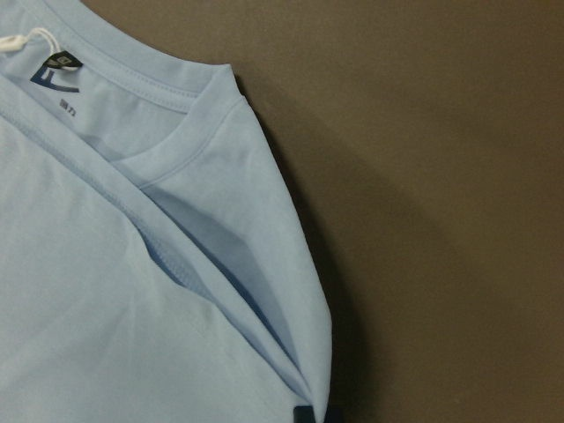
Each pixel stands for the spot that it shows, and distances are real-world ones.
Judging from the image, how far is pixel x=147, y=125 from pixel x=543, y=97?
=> 179 mm
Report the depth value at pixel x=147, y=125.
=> 208 mm
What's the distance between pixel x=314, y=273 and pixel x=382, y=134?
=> 67 mm
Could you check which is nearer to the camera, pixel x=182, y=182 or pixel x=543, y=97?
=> Pixel x=543, y=97
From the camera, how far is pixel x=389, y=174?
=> 178 mm
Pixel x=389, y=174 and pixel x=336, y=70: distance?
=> 52 mm
